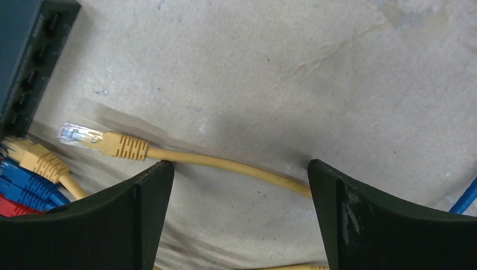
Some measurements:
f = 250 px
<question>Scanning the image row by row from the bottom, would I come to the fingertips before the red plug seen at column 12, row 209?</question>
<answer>no</answer>
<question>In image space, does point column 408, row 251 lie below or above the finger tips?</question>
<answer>below</answer>
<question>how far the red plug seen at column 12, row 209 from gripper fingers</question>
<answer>roughly 0.142 meters</answer>
